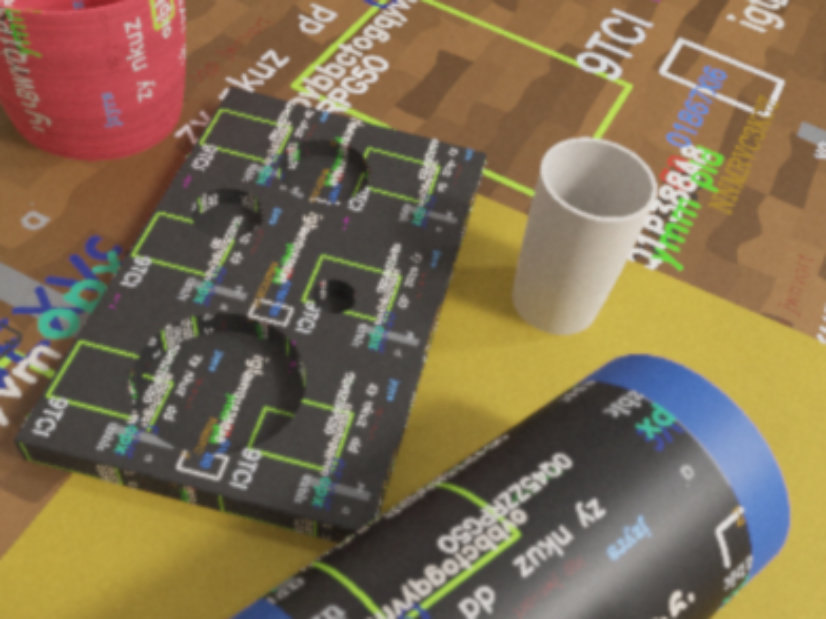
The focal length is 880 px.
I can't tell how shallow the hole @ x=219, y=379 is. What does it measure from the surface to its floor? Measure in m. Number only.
0.009

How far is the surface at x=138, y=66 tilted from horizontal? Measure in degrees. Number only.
86

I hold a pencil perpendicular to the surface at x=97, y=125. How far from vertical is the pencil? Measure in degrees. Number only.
82

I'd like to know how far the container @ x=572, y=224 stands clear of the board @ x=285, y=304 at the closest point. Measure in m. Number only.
0.020

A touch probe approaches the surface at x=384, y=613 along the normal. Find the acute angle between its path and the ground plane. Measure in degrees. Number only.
77

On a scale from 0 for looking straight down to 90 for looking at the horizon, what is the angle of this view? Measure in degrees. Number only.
39

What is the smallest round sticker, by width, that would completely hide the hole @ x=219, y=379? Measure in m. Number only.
0.049

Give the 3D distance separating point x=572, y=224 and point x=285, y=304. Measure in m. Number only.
0.090

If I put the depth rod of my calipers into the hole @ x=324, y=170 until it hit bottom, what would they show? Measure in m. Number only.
0.007

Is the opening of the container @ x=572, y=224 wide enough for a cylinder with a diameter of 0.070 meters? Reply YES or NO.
NO

